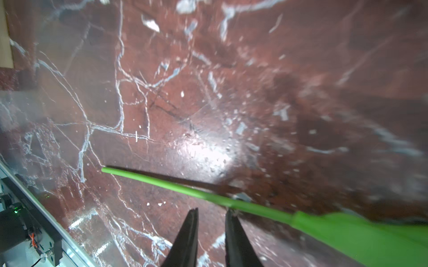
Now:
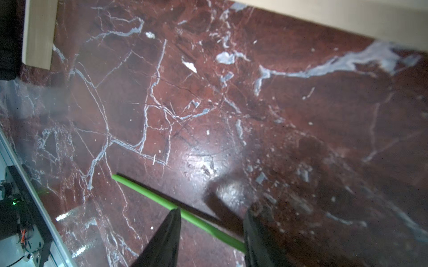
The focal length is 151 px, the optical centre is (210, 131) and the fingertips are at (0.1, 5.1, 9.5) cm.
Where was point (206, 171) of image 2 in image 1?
[187, 134]
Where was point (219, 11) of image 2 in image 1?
out of view
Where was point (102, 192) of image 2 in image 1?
[95, 181]
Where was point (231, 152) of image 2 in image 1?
[208, 108]
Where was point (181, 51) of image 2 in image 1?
[139, 11]
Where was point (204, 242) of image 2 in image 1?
[198, 205]
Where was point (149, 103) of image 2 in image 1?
[119, 78]
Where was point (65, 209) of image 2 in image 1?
[66, 206]
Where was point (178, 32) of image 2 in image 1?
out of view
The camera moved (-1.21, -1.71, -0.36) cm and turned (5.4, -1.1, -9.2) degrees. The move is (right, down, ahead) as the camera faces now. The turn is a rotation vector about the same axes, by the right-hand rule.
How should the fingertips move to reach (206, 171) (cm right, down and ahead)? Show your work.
In image 1: (187, 134)
Lens distortion: small, but non-square pixels can throw off triangulation
Depth by eye ≈ 11.0 cm
Right of the camera ≈ -0.3 cm
Down from the camera ≈ 2.7 cm
Offset = (right, down, depth) - fingertips = (-0.3, 2.7, 11.0) - (0.1, 5.1, 9.5) = (-0.4, -2.4, 1.5) cm
Is that point where the fingertips would close? no
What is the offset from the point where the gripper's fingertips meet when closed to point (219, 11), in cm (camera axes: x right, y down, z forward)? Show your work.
In image 1: out of view, so can't triangulate
Depth by eye ≈ 9.9 cm
Right of the camera ≈ 0.6 cm
Down from the camera ≈ -7.4 cm
Offset = (right, down, depth) - fingertips = (0.6, -7.4, 9.9) - (0.1, 5.1, 9.5) = (0.5, -12.5, 0.4) cm
Is that point where the fingertips would close? no
